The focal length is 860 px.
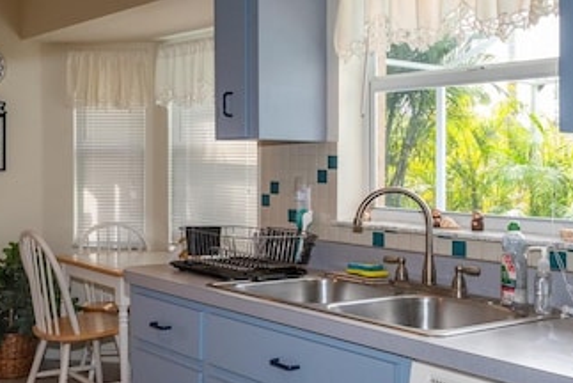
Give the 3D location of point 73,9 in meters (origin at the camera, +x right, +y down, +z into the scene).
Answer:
(-1.19, -1.01, 4.79)

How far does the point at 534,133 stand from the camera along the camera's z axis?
2752mm

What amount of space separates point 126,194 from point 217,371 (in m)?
3.07

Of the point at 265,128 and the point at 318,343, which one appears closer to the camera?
the point at 318,343

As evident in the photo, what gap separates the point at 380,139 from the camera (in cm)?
320

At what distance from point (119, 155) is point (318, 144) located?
2458mm

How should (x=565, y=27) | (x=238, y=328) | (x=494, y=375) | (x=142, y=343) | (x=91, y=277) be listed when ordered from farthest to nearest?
1. (x=91, y=277)
2. (x=142, y=343)
3. (x=238, y=328)
4. (x=565, y=27)
5. (x=494, y=375)

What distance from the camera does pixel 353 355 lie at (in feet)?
6.63

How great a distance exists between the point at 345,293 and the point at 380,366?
29.2 inches

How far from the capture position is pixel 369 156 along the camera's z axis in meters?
3.21

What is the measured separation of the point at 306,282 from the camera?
278 cm

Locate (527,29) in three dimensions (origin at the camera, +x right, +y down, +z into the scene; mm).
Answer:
(685, -461, 2592)

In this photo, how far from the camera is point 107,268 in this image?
412 cm

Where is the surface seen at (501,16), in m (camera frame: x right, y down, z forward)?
(0.60, -0.49, 2.56)

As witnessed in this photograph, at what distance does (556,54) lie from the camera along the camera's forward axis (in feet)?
8.70

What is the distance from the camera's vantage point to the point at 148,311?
2.79 m

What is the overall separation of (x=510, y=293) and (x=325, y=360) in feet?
1.84

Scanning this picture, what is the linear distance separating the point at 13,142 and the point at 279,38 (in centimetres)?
281

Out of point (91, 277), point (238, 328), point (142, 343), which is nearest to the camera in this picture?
point (238, 328)

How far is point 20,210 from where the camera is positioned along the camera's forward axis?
532cm

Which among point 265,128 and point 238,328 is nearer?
point 238,328

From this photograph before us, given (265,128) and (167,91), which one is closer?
(265,128)

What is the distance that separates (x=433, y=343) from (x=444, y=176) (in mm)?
1277
